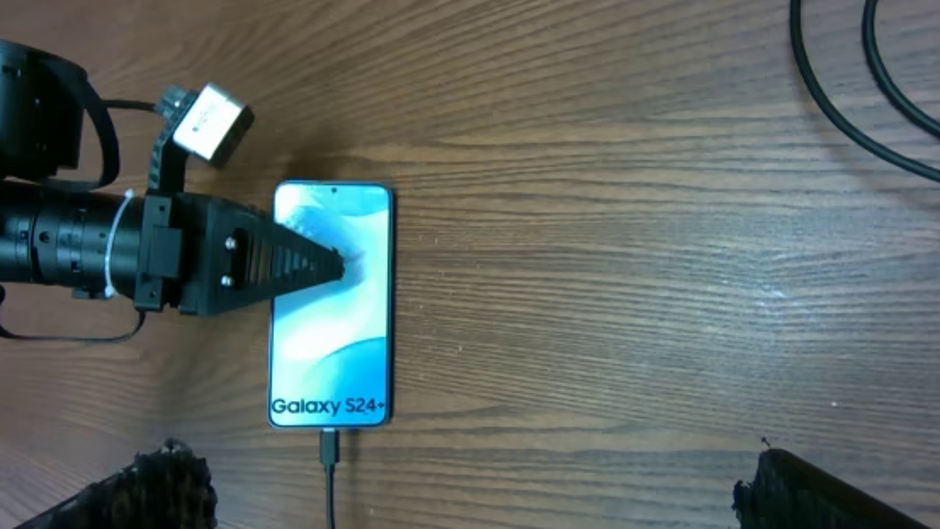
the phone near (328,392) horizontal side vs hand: left
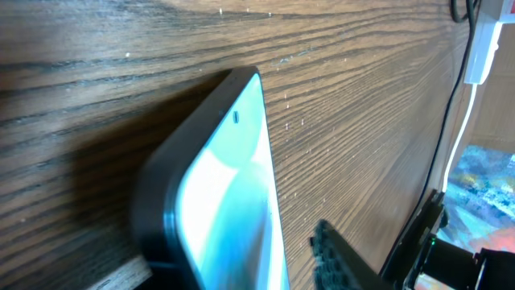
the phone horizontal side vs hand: left
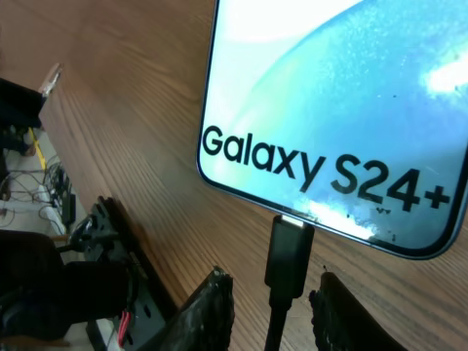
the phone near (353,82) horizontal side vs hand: right
